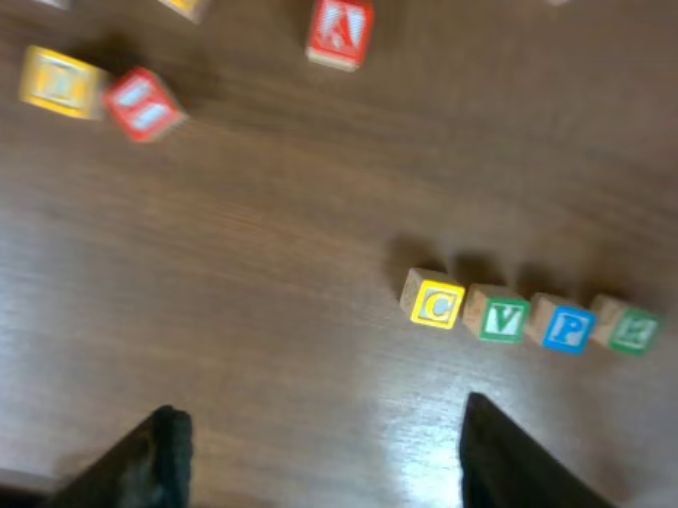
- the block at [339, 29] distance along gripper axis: 8.5 inches
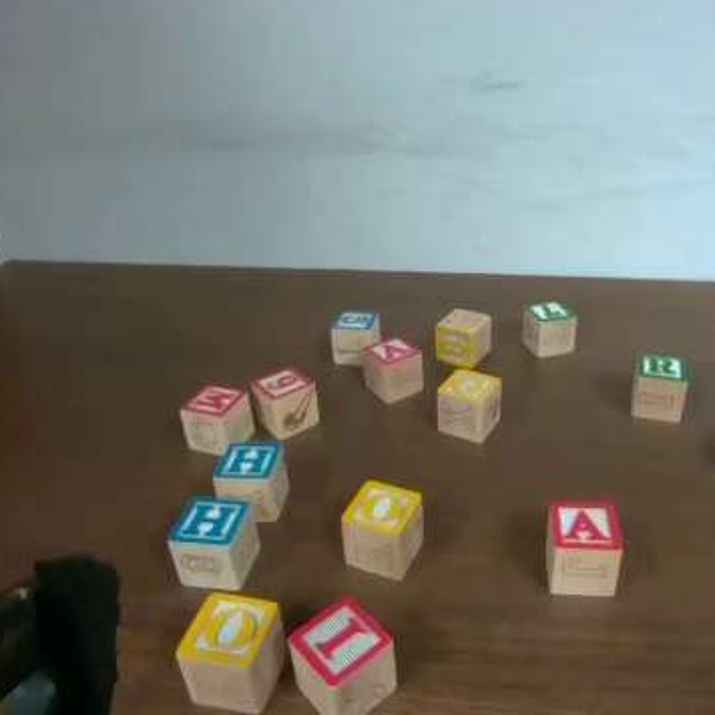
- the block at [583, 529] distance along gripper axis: 6.3 inches
